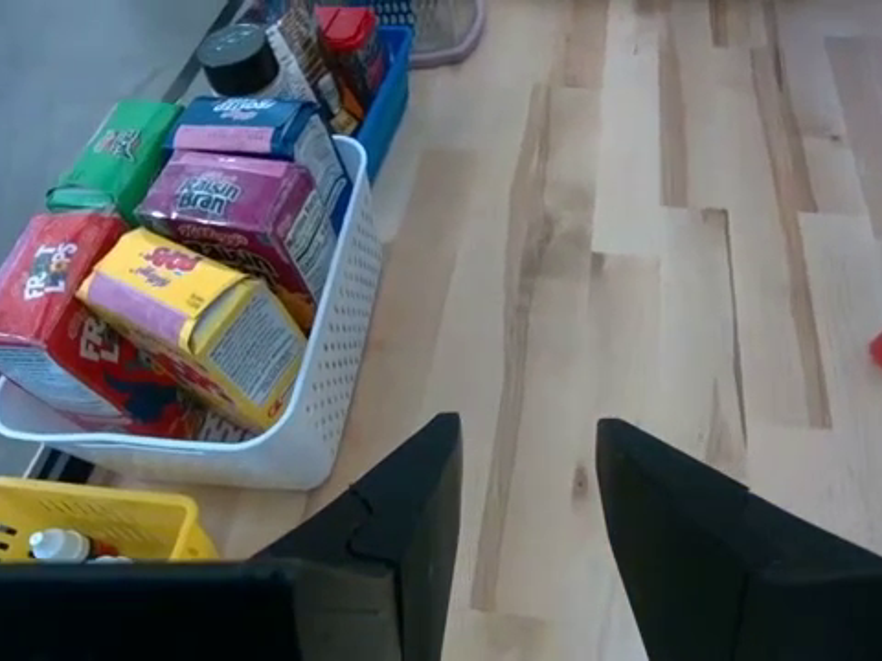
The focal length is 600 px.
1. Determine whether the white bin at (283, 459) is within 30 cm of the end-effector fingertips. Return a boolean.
True
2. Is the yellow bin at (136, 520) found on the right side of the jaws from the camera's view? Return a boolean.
False
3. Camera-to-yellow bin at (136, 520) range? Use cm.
27.9 cm
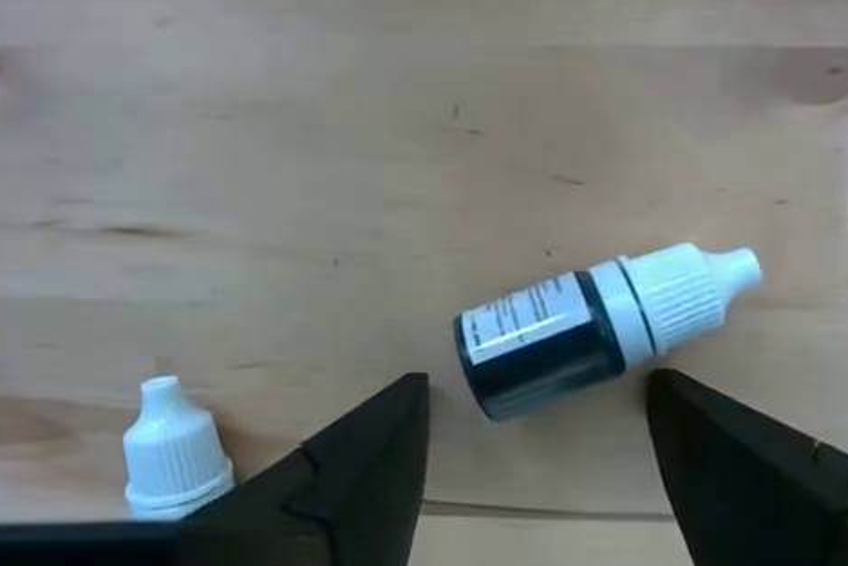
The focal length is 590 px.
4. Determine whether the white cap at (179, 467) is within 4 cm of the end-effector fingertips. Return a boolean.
False
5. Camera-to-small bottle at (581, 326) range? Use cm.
8.5 cm
